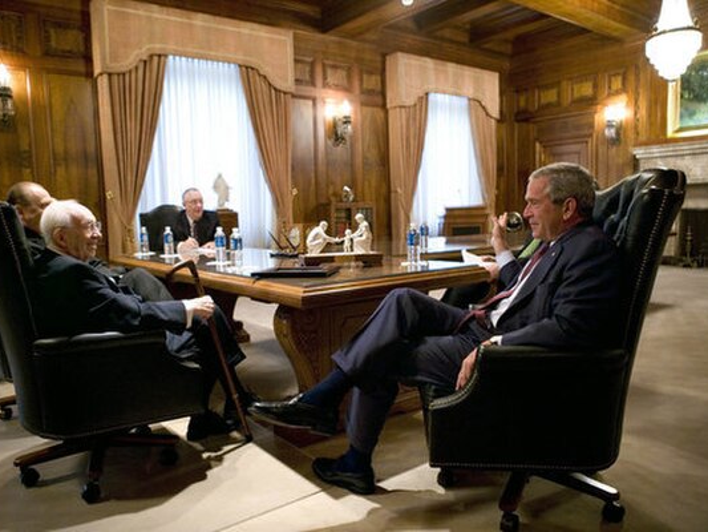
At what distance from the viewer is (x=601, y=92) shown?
8259 millimetres

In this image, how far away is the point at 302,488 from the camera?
1.92 m

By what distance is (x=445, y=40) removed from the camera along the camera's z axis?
325 inches

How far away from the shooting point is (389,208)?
7905 millimetres

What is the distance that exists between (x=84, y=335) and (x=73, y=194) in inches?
170

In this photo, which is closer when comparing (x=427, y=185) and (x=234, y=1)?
(x=234, y=1)

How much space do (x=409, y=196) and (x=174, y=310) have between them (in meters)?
6.16

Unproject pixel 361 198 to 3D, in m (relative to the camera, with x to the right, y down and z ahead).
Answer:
(0.11, -0.91, 7.64)

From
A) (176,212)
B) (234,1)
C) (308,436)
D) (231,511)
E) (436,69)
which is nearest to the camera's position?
(231,511)

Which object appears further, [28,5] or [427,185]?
[427,185]

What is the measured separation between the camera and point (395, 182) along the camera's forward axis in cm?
778

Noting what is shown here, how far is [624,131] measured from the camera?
26.6ft

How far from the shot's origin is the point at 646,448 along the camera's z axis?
2.22m

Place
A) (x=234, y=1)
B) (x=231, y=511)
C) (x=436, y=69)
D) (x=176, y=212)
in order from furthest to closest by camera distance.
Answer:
(x=436, y=69), (x=234, y=1), (x=176, y=212), (x=231, y=511)

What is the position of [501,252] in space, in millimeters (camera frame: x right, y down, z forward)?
(593, -56, 2286)

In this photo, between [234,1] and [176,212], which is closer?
[176,212]

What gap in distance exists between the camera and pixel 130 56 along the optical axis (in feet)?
18.0

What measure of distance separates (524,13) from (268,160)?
166 inches

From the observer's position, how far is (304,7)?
271 inches

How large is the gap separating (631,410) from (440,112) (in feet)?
20.8

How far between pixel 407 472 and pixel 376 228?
5.83 meters

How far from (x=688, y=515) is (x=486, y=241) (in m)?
2.87

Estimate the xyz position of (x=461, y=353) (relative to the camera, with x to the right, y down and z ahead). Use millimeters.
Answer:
(352, 285, 1855)
